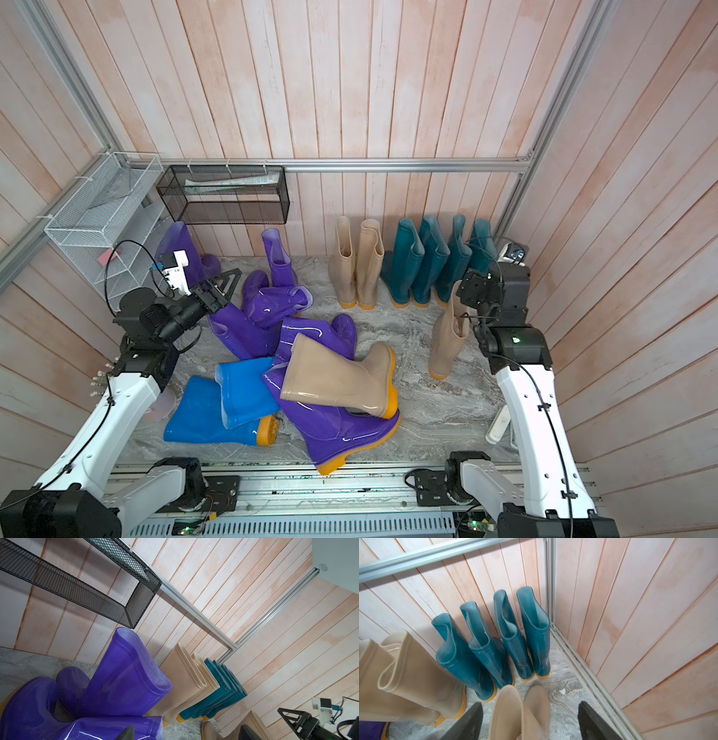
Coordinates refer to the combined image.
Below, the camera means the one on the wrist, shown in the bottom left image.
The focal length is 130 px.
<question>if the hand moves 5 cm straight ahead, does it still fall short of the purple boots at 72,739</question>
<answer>yep</answer>
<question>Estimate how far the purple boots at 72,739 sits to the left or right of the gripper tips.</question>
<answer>Should be 18.5 cm to the left.</answer>
